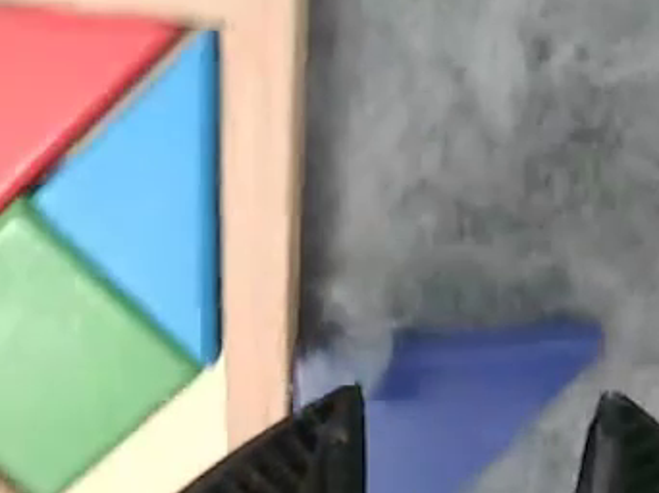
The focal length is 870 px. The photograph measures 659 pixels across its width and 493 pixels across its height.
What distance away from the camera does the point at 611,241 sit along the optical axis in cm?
13.0

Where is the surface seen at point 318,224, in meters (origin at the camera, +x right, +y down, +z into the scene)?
(-0.002, -0.003, 0.134)

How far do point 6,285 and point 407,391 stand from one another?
6.1cm

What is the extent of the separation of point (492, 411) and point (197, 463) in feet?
0.162

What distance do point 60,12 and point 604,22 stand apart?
0.072 m

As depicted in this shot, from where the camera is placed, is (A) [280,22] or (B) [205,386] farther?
(B) [205,386]

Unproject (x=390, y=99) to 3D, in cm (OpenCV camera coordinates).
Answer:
(0.9, -2.1, 12.6)

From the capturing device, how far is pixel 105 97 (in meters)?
0.120

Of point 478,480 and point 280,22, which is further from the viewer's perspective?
point 478,480

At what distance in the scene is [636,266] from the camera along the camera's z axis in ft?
0.429

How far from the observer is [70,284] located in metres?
0.129

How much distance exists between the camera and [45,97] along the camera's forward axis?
120 mm

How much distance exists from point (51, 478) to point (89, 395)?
0.016m

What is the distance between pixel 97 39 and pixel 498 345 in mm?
72

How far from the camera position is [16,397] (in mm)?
136

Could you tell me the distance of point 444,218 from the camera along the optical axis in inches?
5.17

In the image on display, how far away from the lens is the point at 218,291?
131 mm

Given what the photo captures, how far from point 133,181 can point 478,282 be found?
53 mm

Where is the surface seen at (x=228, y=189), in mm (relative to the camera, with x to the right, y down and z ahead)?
(-14, -8, 124)

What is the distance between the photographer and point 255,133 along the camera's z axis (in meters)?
0.121
